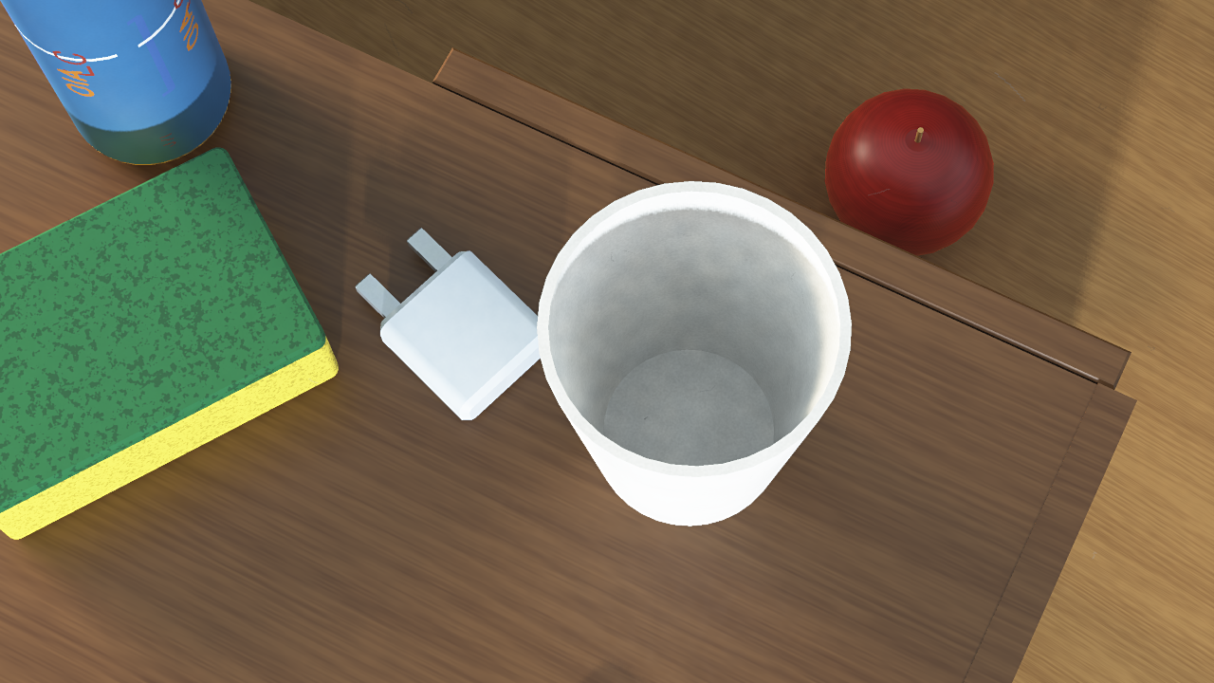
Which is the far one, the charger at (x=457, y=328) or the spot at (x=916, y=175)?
The spot at (x=916, y=175).
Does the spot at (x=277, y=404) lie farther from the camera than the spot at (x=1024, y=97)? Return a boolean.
False
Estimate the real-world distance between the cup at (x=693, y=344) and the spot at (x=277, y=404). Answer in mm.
131 millimeters.
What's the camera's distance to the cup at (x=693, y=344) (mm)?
662 millimeters.
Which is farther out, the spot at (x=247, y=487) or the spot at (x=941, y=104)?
The spot at (x=941, y=104).
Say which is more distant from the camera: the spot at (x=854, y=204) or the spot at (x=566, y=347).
The spot at (x=854, y=204).
